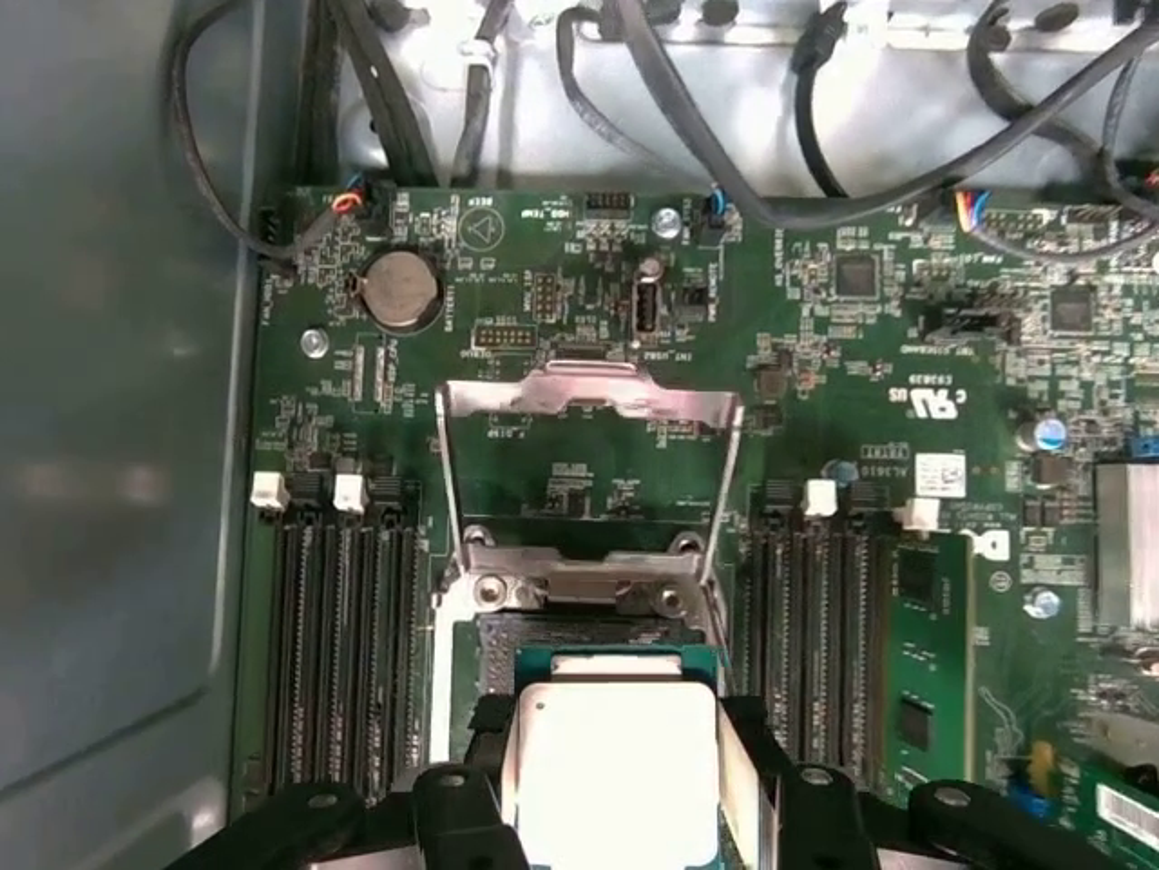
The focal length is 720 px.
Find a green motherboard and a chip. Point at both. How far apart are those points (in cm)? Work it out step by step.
Green motherboard: pixel (938, 390), depth ≈ 19.1 cm
Chip: pixel (1072, 303), depth ≈ 19.1 cm
Difference in the image plane ≈ 4.4 cm
Depth difference = 19.1 - 19.1 = 0.0 cm
Total distance = √(difference in the image plane² + depth difference²) = √(4.4² + 0.0²) = 4.4 cm
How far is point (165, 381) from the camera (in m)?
0.160
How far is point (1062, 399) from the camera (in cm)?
19.0
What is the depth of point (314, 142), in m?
0.213
